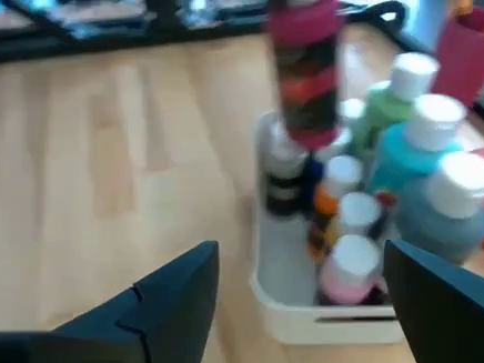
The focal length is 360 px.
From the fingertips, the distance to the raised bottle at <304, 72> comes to ten centimetres.
